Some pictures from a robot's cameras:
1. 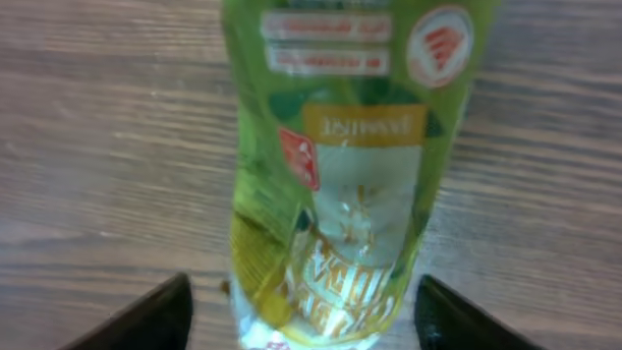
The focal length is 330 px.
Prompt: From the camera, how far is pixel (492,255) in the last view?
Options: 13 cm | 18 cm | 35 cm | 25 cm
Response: 13 cm

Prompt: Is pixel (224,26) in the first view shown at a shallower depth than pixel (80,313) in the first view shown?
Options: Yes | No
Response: Yes

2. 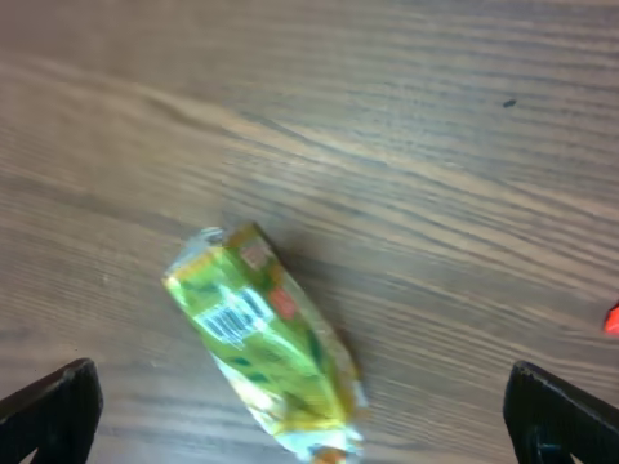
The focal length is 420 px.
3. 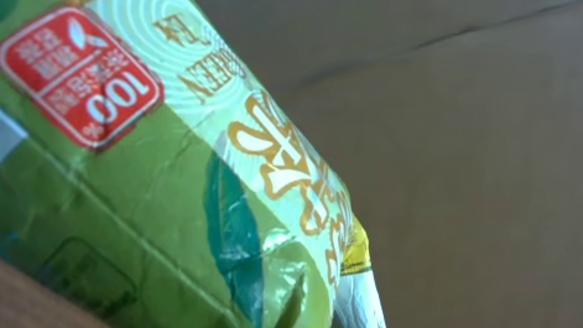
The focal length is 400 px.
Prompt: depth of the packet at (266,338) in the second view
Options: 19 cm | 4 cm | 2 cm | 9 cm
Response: 19 cm

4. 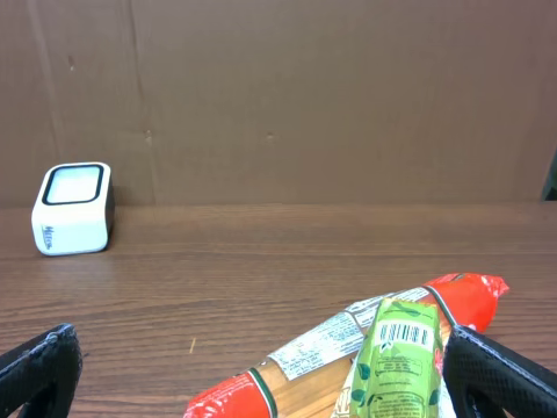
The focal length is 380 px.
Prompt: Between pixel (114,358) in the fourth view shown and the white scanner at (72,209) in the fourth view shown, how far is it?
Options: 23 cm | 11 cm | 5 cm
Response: 23 cm

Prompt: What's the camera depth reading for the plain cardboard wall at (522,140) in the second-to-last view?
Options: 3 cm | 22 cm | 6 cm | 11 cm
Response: 22 cm

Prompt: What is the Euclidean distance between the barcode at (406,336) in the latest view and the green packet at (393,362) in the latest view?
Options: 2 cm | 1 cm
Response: 2 cm

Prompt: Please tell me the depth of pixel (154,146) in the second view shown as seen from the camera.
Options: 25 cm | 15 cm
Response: 25 cm

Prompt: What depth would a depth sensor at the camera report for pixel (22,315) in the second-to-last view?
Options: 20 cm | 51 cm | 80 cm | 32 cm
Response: 20 cm

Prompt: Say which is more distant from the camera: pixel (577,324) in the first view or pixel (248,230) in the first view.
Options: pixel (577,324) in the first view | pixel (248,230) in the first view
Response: pixel (577,324) in the first view

